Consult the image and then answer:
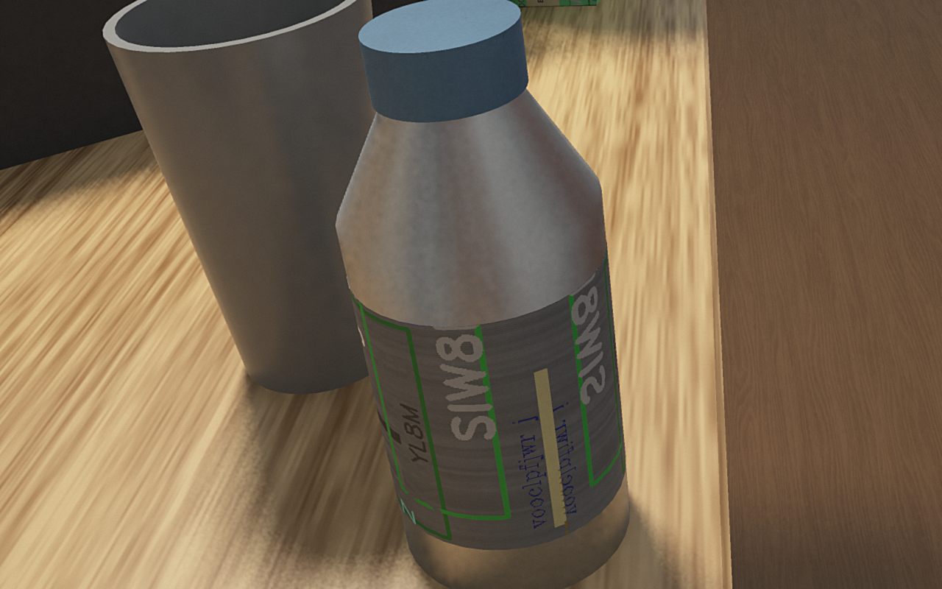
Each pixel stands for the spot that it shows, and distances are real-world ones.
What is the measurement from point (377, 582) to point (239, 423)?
0.079 m

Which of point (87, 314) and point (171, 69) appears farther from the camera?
point (87, 314)

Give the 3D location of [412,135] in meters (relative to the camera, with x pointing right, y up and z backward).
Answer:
(-0.011, 0.029, -0.206)

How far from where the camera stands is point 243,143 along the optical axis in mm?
276

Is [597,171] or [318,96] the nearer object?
[318,96]

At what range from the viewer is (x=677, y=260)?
359 mm

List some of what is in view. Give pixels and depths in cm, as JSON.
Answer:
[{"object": "bottle", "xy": [484, 306], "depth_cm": 20.9}]

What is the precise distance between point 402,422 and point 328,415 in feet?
0.285

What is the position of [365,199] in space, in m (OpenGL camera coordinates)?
(-0.020, 0.018, -0.214)

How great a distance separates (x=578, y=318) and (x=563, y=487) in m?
0.039

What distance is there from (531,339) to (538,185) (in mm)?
29

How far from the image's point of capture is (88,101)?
1.662 feet

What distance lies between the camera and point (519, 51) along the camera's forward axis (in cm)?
20.5

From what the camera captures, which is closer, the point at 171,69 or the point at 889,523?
the point at 171,69

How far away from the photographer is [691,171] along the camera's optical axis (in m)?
0.410

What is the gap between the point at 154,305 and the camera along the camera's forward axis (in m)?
0.381

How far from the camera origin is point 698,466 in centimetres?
27.7

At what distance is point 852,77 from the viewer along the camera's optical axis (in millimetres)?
2704
